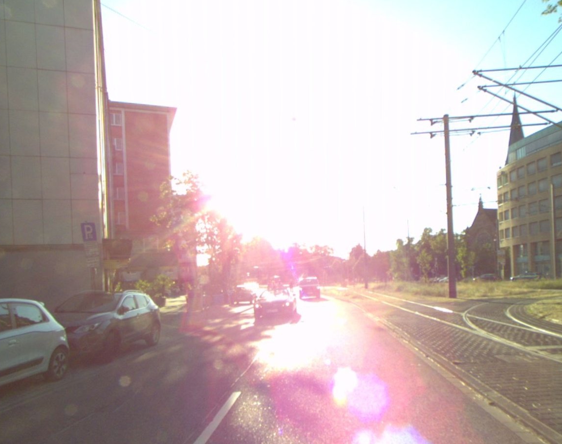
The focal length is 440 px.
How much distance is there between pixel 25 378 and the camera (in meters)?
7.10

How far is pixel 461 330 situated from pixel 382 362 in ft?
15.3

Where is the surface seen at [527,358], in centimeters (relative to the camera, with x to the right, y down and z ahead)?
(454, 252, 769)

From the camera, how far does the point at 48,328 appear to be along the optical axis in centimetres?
802

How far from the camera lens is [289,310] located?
1959cm

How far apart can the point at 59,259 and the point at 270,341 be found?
12.2 meters

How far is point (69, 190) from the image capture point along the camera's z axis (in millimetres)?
20805

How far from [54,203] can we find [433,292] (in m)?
24.5

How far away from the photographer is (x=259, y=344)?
12158 millimetres

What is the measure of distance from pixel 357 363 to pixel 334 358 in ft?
2.47

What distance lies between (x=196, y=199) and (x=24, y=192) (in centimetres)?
2099

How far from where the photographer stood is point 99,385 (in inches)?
316

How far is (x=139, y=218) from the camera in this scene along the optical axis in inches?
2060

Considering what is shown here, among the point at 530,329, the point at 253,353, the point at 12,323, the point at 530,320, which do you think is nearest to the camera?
the point at 12,323

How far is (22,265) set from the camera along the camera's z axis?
64.5ft

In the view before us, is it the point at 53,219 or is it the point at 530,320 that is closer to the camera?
the point at 530,320

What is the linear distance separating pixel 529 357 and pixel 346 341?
4.70 metres

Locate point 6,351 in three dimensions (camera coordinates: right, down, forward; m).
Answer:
(-4.14, 1.99, 6.71)

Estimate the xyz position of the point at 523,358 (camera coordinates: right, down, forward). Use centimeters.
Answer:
(449, 252, 772)

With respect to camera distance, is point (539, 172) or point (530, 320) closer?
point (530, 320)

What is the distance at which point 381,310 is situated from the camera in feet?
66.2

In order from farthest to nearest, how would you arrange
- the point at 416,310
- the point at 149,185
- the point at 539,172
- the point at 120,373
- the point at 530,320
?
the point at 539,172, the point at 149,185, the point at 416,310, the point at 530,320, the point at 120,373

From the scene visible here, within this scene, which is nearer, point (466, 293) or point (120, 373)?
point (120, 373)
